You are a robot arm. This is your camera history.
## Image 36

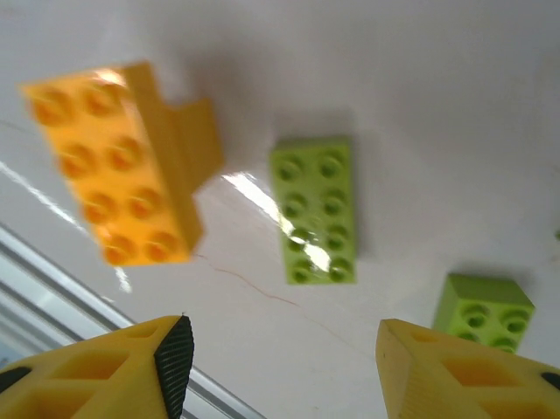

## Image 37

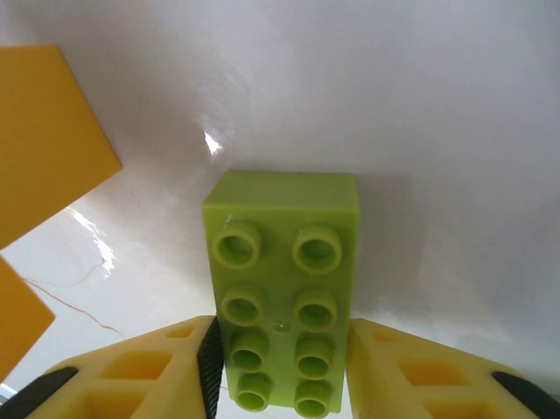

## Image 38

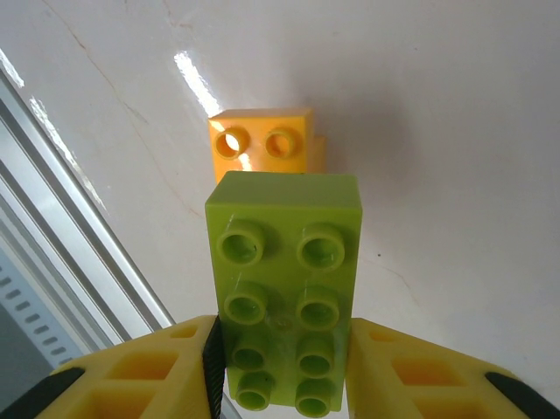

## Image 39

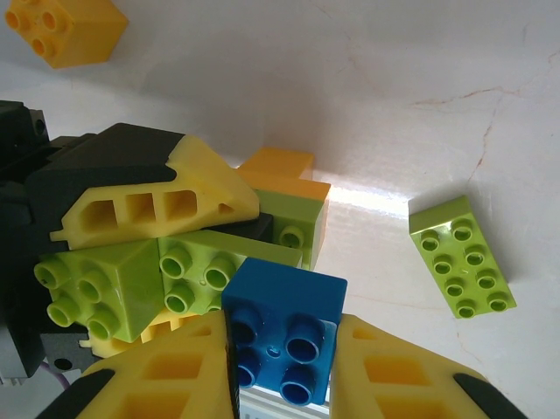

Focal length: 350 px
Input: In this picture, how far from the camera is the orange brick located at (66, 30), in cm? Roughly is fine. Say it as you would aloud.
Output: sixteen centimetres
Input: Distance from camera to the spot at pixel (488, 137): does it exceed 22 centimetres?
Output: nope
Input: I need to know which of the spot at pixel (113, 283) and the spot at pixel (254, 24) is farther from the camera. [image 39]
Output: the spot at pixel (254, 24)
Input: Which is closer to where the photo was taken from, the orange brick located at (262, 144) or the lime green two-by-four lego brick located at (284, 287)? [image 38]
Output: the lime green two-by-four lego brick
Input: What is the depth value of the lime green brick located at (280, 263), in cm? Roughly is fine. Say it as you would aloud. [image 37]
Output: seven centimetres
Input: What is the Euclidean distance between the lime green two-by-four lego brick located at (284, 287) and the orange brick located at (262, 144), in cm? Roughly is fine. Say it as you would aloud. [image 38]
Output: five centimetres
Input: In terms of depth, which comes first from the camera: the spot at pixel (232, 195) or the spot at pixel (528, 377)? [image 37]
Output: the spot at pixel (232, 195)
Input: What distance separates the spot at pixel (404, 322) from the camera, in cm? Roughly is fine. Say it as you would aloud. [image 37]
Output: ten centimetres
